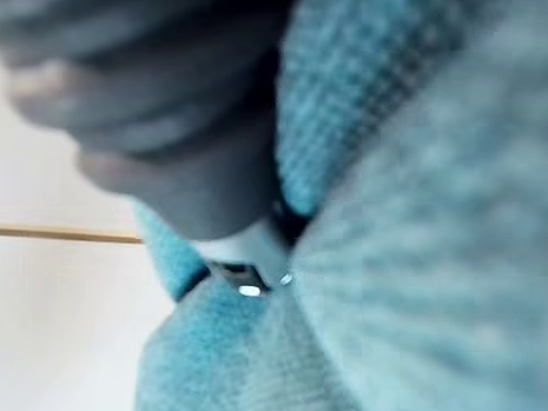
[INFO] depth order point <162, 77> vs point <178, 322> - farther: Point <178, 322>
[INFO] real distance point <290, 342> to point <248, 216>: 31 mm
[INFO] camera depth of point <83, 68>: 62 mm
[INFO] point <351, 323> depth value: 68 mm
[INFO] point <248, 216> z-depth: 89 mm
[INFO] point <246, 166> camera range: 80 mm
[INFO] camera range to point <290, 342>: 77 mm
